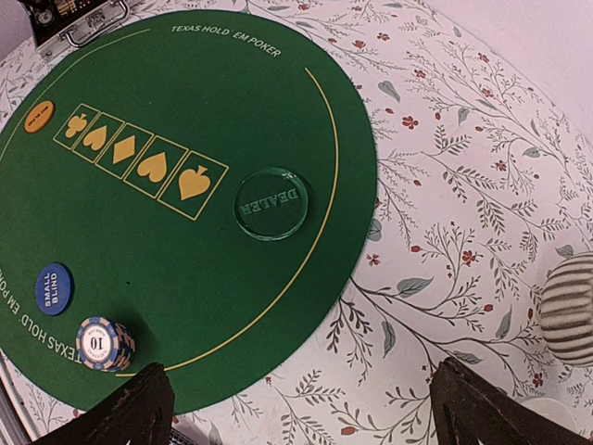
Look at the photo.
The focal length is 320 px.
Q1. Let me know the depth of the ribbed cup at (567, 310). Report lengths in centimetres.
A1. 17.5

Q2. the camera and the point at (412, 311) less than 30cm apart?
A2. Yep.

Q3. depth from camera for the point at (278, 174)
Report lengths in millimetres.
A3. 258

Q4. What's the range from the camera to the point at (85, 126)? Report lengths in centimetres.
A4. 28.6

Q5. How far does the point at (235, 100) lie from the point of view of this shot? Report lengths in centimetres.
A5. 29.5

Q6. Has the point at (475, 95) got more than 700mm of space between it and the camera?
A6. Nope.

